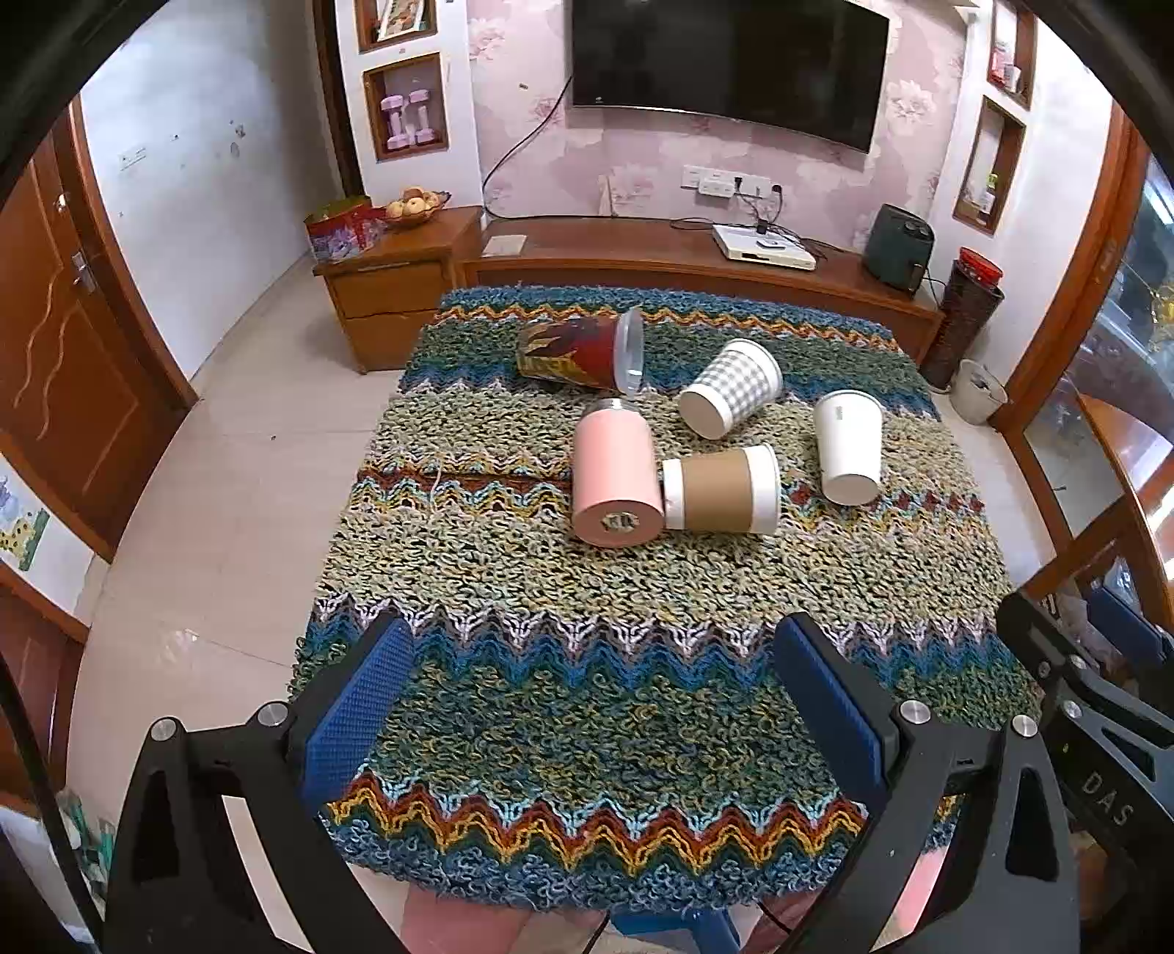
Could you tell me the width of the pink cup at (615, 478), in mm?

The physical width of the pink cup at (615, 478) comes out to 60 mm.

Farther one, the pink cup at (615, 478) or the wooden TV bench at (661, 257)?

Of the two, the pink cup at (615, 478) and the wooden TV bench at (661, 257), the farther is the wooden TV bench.

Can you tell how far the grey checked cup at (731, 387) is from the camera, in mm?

Looking through the camera, the grey checked cup at (731, 387) is about 370 mm away.

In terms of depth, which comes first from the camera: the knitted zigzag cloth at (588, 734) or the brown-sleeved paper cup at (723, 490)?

Comparing the knitted zigzag cloth at (588, 734) with the brown-sleeved paper cup at (723, 490), the nearer to the camera is the knitted zigzag cloth.

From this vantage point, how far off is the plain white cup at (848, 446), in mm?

In camera coordinates, the plain white cup at (848, 446) has a depth of 335 mm.

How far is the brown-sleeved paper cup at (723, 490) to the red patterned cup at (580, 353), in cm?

The actual distance between the brown-sleeved paper cup at (723, 490) and the red patterned cup at (580, 353) is close to 18.5 cm.

